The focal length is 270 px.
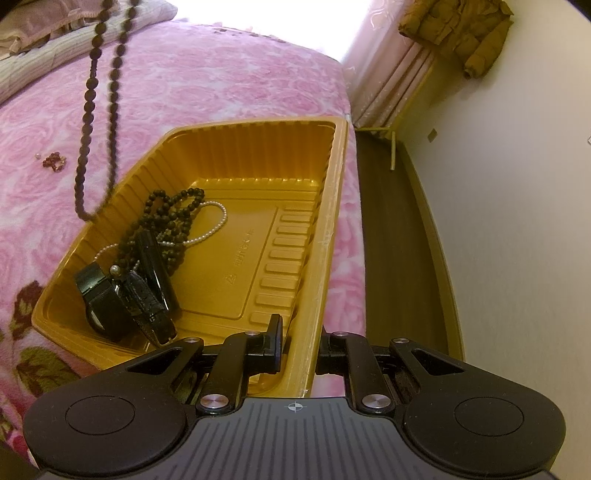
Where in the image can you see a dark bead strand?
(174,218)

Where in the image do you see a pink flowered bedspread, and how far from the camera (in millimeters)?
[222,81], 559 millimeters

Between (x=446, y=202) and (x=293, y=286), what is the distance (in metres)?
1.51

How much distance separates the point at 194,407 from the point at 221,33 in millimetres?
1318

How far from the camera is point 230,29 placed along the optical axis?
3.075ft

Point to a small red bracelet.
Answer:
(54, 161)

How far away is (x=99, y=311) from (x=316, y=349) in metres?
0.16

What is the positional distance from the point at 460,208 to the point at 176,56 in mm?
1448

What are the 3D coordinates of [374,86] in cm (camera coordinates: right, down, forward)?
(55.9, -118.8, 161.9)

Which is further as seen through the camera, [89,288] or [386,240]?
[386,240]

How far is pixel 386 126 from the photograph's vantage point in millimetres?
1820

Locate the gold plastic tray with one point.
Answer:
[332, 207]

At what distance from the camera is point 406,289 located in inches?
48.73

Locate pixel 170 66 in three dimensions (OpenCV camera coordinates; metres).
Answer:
(-0.333, -0.505, 0.554)

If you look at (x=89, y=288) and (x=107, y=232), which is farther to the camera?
(x=107, y=232)

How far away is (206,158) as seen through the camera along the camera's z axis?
0.30 meters

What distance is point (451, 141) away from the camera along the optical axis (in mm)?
1420

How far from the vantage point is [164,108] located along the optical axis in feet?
1.37

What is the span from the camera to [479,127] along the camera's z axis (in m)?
1.18

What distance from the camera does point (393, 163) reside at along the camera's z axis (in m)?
1.78

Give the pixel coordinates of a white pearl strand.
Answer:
(225, 216)

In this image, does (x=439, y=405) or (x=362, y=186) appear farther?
(x=362, y=186)
